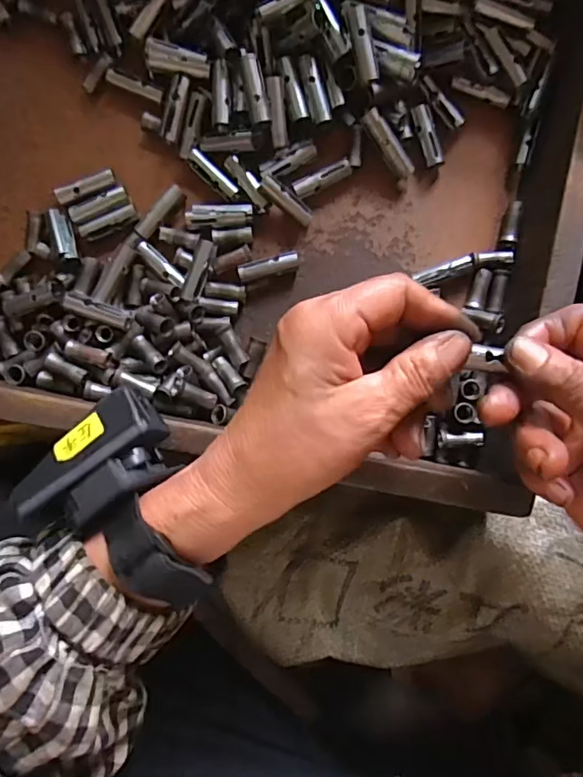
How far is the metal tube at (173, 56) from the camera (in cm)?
31.4
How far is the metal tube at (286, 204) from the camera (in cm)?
32.5
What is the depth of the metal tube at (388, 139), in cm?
31.9
